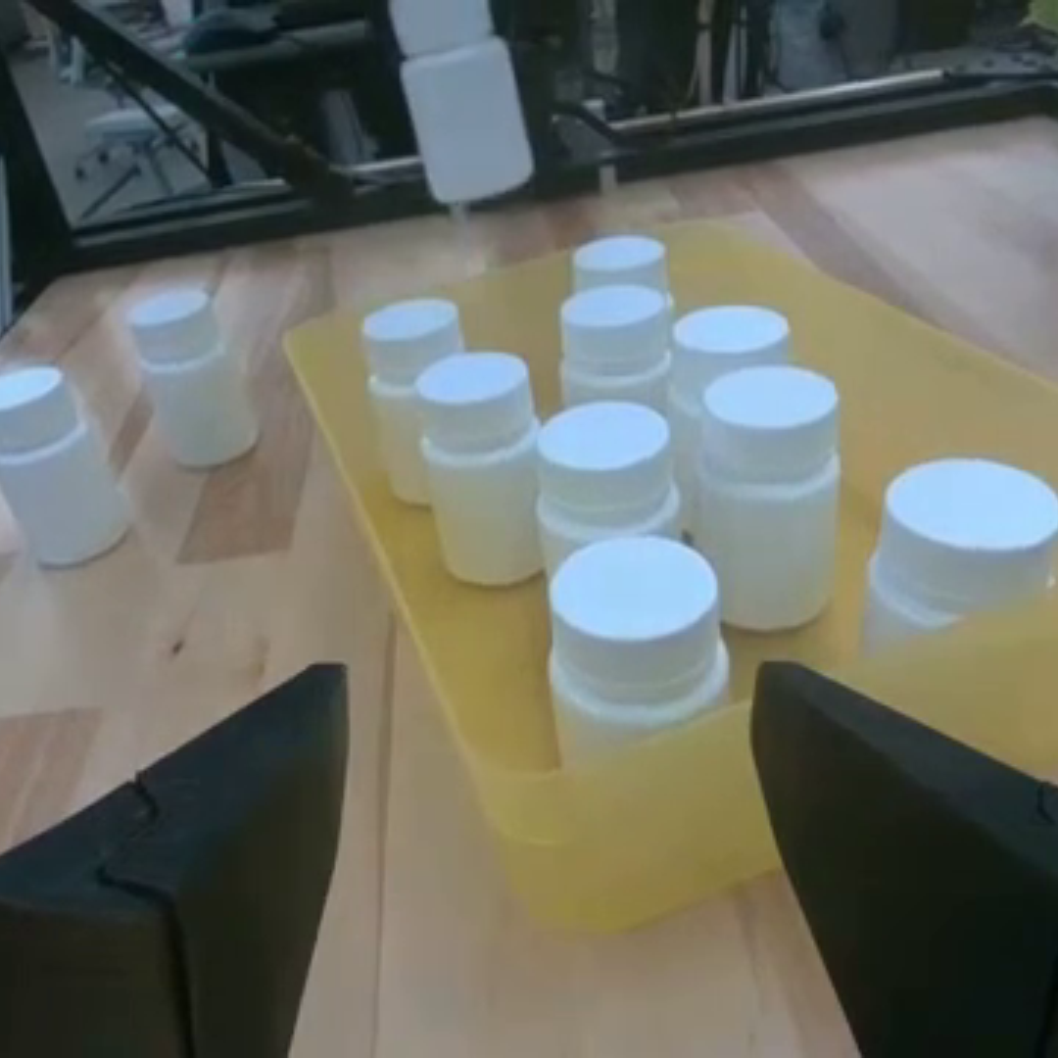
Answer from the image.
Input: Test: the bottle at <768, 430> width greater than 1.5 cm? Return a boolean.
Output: True
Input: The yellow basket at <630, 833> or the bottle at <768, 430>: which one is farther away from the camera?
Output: The bottle.
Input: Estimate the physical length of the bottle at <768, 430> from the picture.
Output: 7.6 cm.
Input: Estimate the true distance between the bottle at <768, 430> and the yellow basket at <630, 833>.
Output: 11.4 cm.
